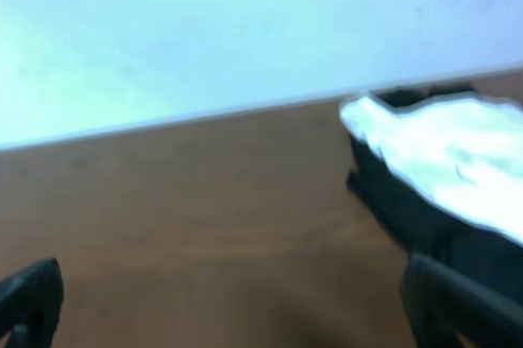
Seen from the camera, the white garment seen at (467, 148) lies at a depth of 16 in.
Taken left-right from the claw, the white garment seen at (467, 148) is located 11 in right.
